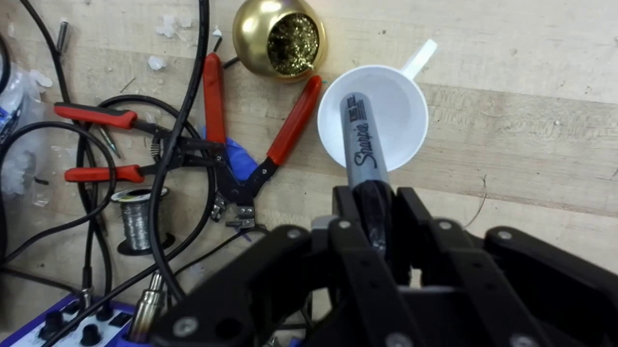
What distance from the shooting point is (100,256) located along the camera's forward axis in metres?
0.406

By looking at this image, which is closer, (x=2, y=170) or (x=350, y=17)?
(x=350, y=17)

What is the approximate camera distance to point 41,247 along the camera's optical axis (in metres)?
0.419

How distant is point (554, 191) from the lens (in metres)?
0.304

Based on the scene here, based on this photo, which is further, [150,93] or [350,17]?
[150,93]

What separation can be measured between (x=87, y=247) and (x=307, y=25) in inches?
13.41

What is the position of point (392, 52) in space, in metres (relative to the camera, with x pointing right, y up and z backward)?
(0.068, 0.104, -0.299)

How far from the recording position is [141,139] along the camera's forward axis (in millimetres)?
359

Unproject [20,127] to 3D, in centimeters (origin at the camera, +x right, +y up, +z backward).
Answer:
(-30.3, 4.9, -36.9)

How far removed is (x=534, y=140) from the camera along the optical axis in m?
0.297

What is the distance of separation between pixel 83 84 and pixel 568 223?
18.68 inches

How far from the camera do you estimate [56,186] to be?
0.392 metres

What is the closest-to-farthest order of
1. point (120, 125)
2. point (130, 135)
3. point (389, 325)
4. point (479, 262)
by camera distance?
point (389, 325) → point (479, 262) → point (120, 125) → point (130, 135)

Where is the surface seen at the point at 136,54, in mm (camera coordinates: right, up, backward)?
(-167, 115, -339)

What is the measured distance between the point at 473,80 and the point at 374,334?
0.907 feet

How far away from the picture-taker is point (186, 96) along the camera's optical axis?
12.73 inches

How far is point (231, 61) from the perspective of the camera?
322mm

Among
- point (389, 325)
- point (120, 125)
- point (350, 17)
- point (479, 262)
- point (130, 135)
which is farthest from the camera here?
point (130, 135)

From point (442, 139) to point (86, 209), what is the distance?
1.206 feet

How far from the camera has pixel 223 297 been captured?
0.091 m

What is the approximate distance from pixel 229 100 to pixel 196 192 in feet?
0.334

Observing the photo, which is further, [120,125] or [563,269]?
[120,125]

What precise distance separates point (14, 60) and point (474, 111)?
450mm
